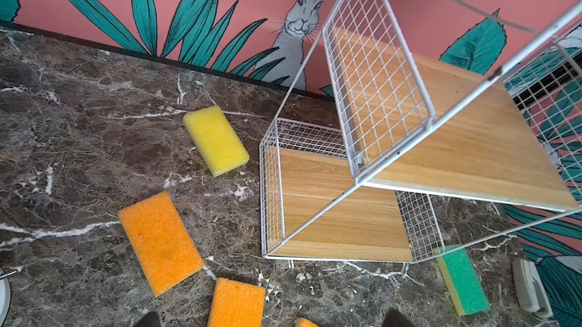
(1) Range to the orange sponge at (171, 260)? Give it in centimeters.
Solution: 35.2 cm
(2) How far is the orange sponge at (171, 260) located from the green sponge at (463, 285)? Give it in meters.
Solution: 0.536 m
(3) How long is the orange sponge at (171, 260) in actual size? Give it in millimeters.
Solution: 116 mm
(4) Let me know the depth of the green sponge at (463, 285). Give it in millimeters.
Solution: 512 mm
